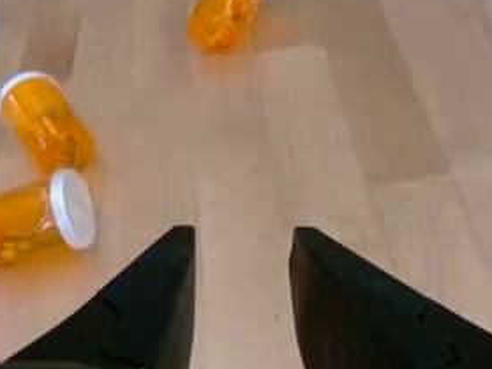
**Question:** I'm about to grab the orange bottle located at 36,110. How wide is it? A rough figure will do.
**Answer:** 0.04 metres

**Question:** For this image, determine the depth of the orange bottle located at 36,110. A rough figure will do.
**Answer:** 0.38 metres

